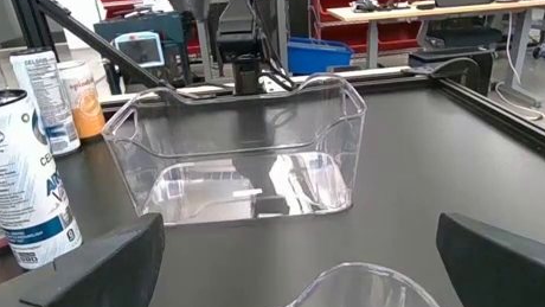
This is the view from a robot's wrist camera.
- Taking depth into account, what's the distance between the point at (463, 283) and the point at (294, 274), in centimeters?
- About 24.3 cm apart.
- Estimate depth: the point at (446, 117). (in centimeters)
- Depth: 63.1 cm.
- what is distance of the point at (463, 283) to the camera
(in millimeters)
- The depth is 94 mm.
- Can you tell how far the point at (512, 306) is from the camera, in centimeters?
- 7.9 cm or so.
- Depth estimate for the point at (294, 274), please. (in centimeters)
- Somewhere near 32.5 cm.
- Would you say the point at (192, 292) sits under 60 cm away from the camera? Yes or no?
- Yes.
